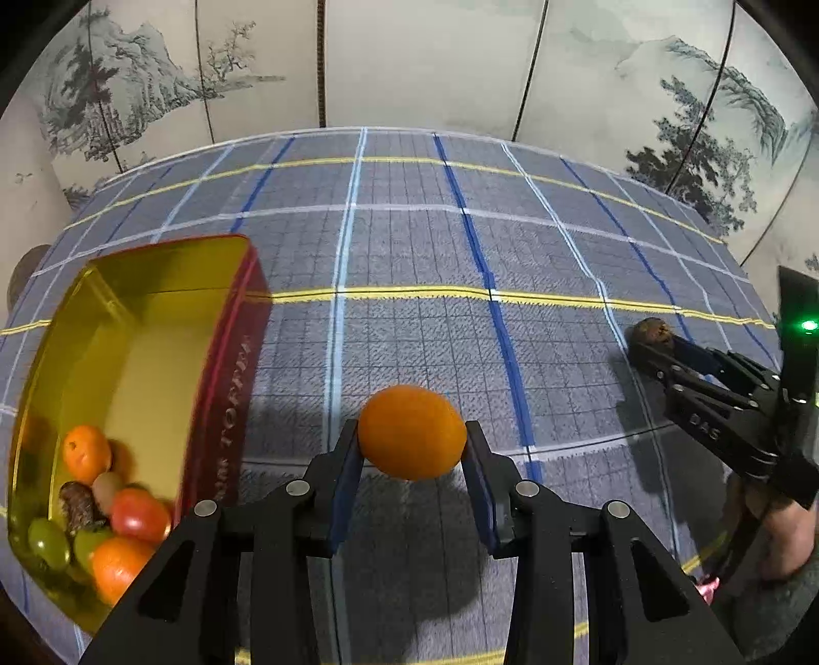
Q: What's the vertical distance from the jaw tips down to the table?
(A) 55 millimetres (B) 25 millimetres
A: B
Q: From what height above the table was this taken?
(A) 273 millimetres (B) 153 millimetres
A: B
